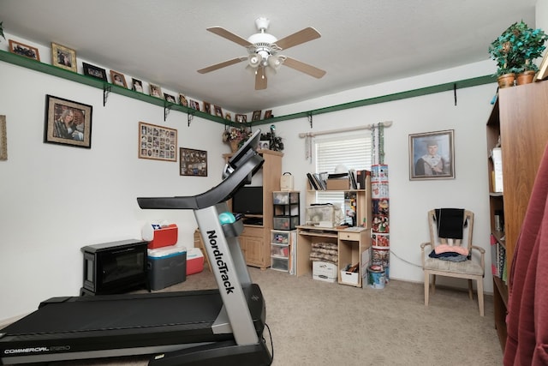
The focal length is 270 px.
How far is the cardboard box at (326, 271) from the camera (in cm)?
349.2
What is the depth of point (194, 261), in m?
3.748
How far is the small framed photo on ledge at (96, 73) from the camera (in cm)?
301.4
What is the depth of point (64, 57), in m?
2.715
